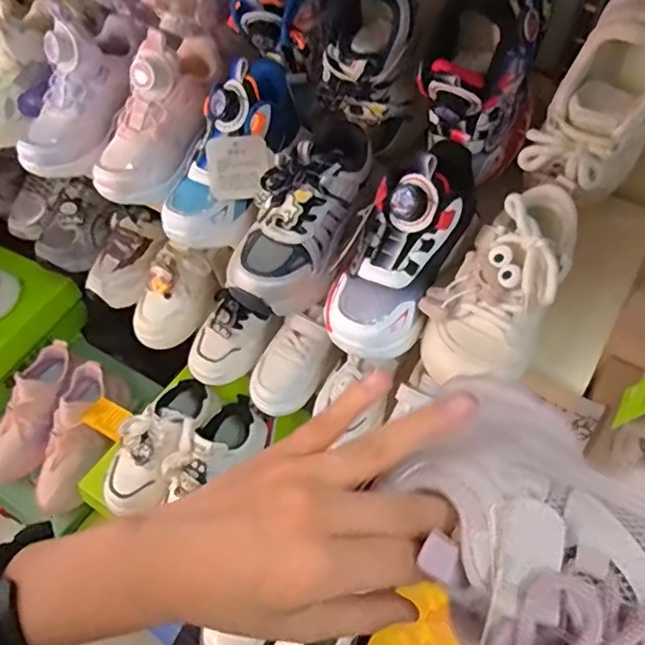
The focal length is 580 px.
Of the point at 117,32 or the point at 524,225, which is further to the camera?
the point at 117,32

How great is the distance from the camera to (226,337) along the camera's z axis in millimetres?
698

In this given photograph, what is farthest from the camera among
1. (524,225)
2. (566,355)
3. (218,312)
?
(218,312)

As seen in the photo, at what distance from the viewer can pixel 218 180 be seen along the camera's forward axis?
0.496m

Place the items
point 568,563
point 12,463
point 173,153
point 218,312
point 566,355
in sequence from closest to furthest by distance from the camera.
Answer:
point 568,563, point 566,355, point 173,153, point 218,312, point 12,463

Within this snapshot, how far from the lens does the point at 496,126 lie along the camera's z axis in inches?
18.39

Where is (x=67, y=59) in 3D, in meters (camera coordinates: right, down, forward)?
(-0.235, -0.242, 0.532)

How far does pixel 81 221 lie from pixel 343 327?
0.516m

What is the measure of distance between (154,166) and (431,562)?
446 mm

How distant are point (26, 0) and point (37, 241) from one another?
12.23 inches

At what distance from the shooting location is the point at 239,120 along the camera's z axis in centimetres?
50.0

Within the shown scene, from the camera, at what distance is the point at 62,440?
766mm

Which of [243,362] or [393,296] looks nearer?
[393,296]

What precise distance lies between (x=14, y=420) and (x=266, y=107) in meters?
0.581

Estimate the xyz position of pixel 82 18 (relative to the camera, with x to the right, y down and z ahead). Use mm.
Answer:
(-270, -341, 651)

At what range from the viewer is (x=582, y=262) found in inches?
18.90

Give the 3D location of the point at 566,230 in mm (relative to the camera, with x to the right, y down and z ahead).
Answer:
(190, -71, 452)

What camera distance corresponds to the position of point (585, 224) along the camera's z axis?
0.488 metres

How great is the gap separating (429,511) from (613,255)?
1.157 ft

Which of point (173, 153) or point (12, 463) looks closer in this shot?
point (173, 153)

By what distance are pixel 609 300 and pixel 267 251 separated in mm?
283

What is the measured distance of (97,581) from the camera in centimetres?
23.3

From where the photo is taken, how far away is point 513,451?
0.780 ft
